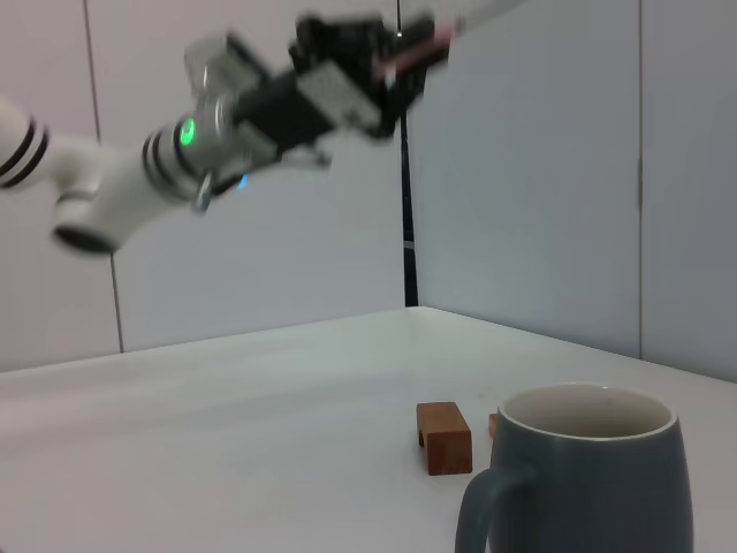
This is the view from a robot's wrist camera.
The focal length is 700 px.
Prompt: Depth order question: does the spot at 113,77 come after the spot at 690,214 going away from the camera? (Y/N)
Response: Y

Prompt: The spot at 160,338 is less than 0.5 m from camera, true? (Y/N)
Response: N

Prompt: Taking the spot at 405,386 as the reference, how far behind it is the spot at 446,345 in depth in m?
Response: 0.160 m

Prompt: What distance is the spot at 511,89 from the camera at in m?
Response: 0.843 m

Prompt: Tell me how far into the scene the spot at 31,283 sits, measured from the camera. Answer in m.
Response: 0.814 m

